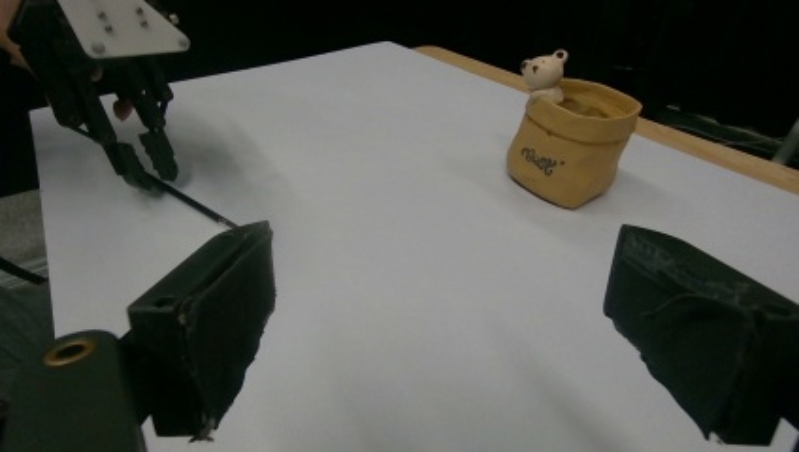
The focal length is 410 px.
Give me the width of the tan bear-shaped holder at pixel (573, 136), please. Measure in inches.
3.0 inches
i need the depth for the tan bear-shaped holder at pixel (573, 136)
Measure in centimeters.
28.4 centimeters
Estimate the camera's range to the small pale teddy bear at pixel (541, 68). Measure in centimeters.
28.8 centimeters
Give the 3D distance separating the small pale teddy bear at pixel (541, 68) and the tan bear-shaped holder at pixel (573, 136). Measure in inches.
2.1 inches
